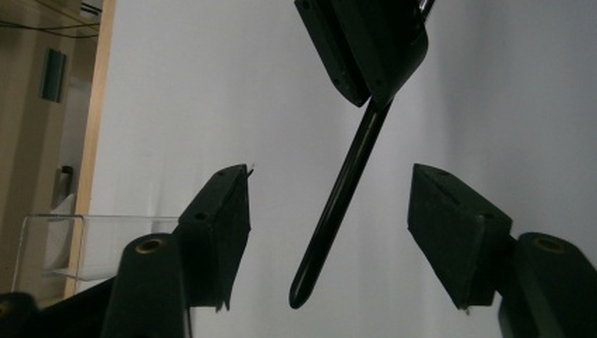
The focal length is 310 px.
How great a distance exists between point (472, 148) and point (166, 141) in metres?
0.276

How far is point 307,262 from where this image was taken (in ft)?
0.337

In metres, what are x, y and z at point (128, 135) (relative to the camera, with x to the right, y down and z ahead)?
(-0.202, -0.039, 0.360)

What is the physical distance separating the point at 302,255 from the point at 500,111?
0.145 metres

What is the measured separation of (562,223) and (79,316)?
0.588 ft

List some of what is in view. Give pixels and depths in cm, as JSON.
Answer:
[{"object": "rod", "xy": [345, 190], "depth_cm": 10.4}]

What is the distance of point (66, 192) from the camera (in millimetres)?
1837

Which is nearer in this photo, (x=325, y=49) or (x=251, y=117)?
(x=325, y=49)

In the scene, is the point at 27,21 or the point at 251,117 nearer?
the point at 251,117

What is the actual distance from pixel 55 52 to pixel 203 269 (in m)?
1.645

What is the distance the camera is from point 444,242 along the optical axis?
3.23 inches

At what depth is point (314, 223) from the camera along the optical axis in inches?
8.15

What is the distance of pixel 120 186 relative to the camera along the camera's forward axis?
13.96 inches

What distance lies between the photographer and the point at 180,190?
0.956ft

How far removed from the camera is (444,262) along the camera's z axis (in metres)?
0.082

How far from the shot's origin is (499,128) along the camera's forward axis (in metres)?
0.155

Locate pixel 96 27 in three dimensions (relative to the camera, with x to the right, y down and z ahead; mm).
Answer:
(-952, -664, 1421)

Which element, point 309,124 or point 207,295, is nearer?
point 207,295
